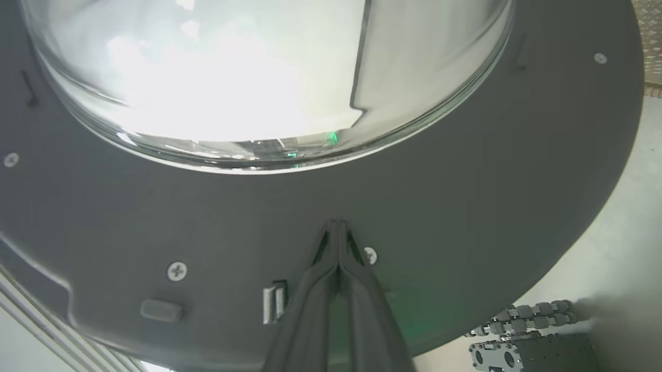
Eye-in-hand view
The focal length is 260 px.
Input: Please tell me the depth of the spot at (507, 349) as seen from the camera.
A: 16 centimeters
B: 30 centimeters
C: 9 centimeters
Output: B
